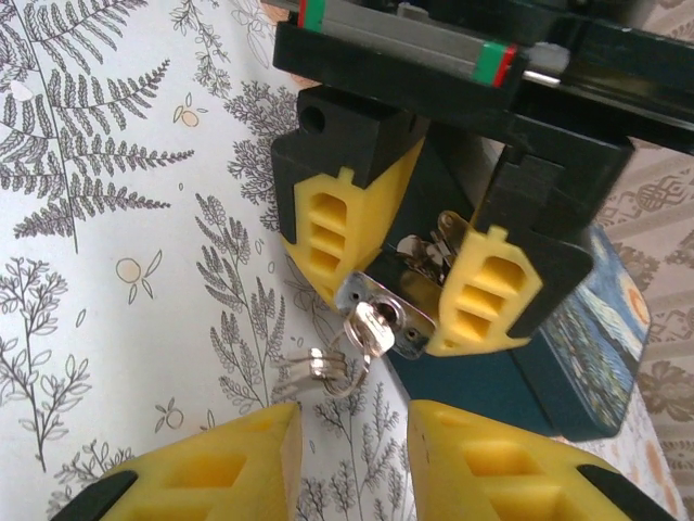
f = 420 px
<question>I want the one farther from the camera, the key at column 369, row 328 or the spot at pixel column 619, row 319.</question>
<answer>the spot at pixel column 619, row 319</answer>
<question>What depth would a depth sensor at the camera report for the padlock at column 412, row 329? [inches]</question>
<answer>5.0 inches</answer>
<question>What's the distance from my viewpoint to the spot at pixel column 502, row 255? [inches]</question>
<answer>3.6 inches</answer>
<question>If I drew a straight line from the padlock at column 412, row 329 to the key at column 369, row 328, how long would it be? [inches]</question>
<answer>0.5 inches</answer>
